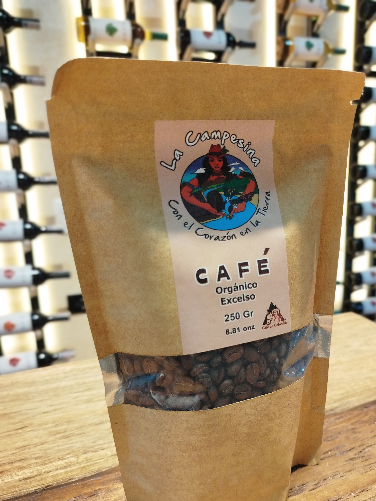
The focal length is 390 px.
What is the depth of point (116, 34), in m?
1.310
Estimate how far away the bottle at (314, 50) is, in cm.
159.4
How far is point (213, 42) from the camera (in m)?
1.423
